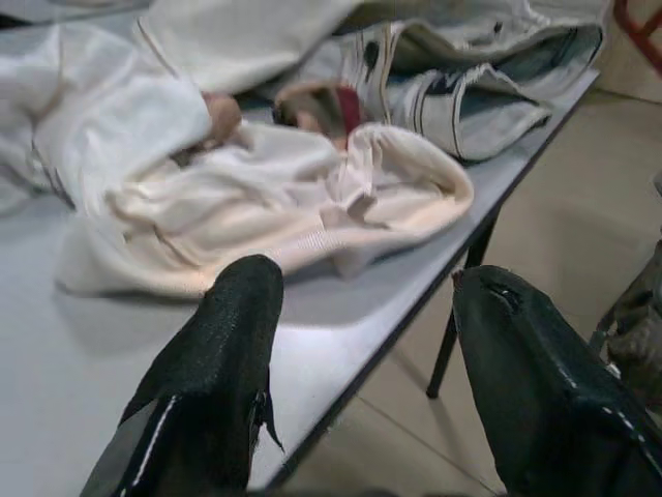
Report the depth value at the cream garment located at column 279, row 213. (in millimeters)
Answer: 219 mm.
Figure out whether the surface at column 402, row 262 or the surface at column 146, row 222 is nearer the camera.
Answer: The surface at column 146, row 222.
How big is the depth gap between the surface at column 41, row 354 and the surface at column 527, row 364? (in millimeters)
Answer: 110 mm.
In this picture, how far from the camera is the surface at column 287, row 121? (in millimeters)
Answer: 303 mm.
